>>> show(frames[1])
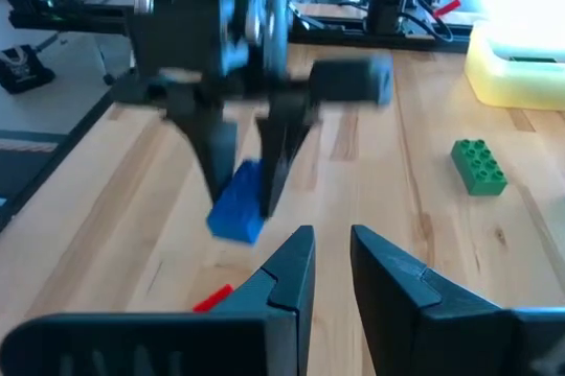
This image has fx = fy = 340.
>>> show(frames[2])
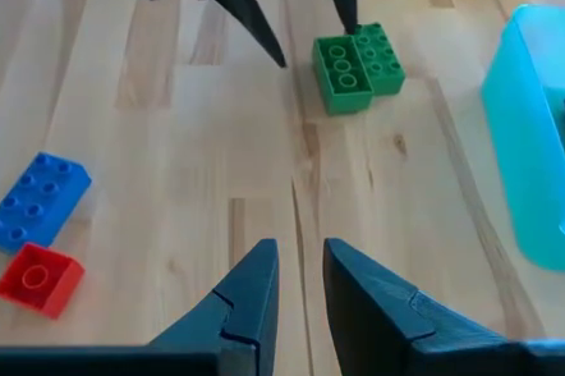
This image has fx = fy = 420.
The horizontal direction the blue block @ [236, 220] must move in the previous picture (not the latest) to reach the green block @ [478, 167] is right.
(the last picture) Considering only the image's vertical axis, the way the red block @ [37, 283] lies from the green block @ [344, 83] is down.
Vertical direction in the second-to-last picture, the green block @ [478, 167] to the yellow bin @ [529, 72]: up.
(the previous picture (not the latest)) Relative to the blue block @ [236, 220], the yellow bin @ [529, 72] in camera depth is farther.
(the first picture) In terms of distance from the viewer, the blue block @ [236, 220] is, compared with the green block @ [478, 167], closer.
